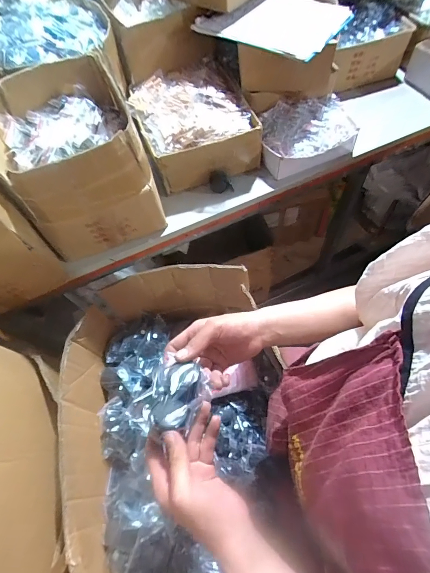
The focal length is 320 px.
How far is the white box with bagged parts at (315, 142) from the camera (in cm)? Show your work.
Edge pixels: (262, 161), (356, 125)
Real size ≈ 25.3 cm
Apparent size = √((356 − 262)² + (161 − 125)²) = 101 px
Depth = focal length × real size / apparent size = 320 × 25.3 / 101 = 80.2 cm
